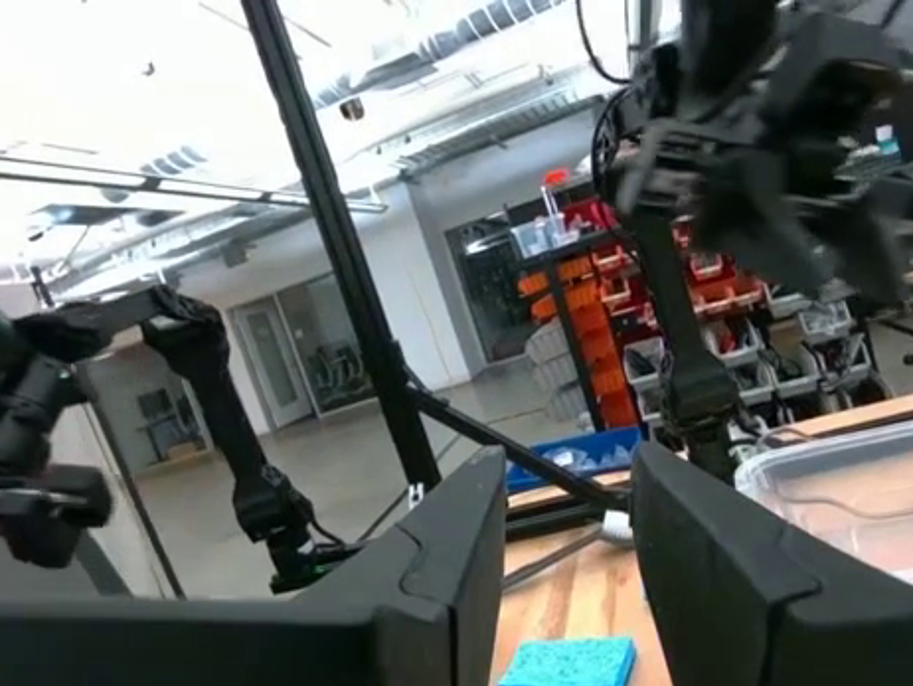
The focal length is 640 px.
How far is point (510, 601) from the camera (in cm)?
67.8
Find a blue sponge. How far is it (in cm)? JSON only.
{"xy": [566, 671], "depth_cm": 50.9}
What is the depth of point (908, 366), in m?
3.247
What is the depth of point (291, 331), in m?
5.185
